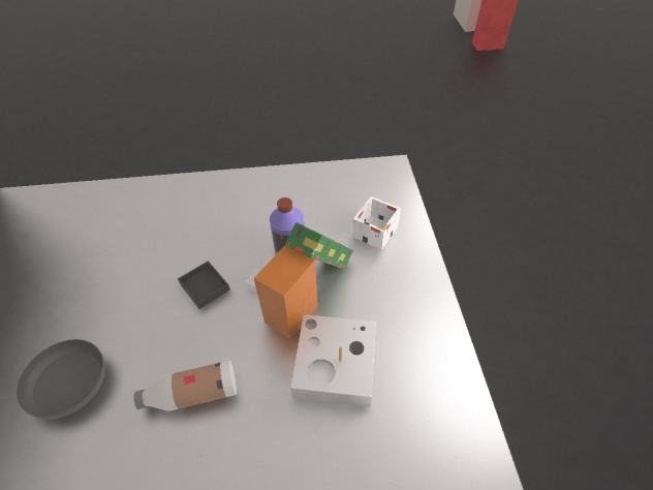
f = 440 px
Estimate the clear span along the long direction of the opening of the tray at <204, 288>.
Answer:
2.9 inches
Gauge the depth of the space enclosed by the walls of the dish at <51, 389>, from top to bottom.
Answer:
1.0 inches
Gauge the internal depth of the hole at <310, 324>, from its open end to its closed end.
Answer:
0.6 inches
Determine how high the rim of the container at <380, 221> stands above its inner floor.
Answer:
2.1 inches
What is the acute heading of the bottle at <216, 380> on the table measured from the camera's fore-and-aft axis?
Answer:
77°
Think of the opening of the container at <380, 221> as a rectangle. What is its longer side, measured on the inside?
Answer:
2.7 inches
